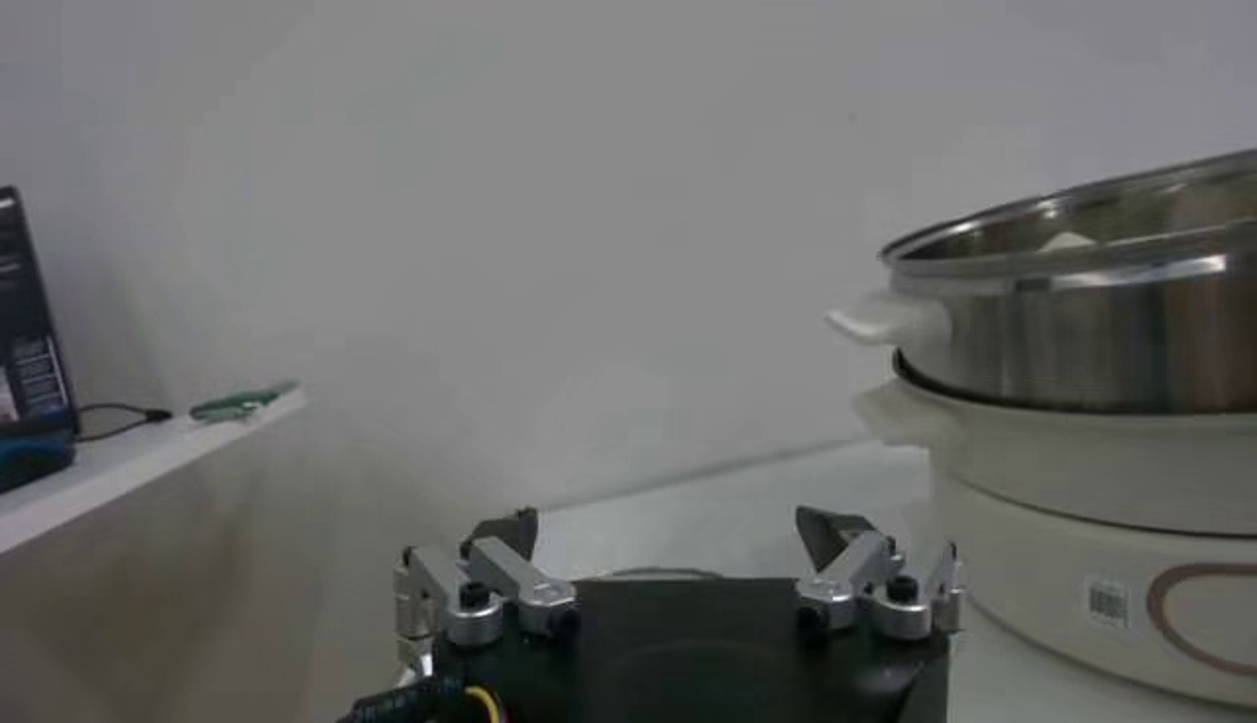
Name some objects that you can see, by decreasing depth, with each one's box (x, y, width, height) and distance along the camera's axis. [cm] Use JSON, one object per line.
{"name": "green tool", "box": [189, 381, 110, 43], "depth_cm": 52.0}
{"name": "white electric cooker", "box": [829, 151, 428, 556], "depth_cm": 27.3}
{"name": "stainless steel steamer pot", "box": [829, 151, 428, 264], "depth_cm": 24.9}

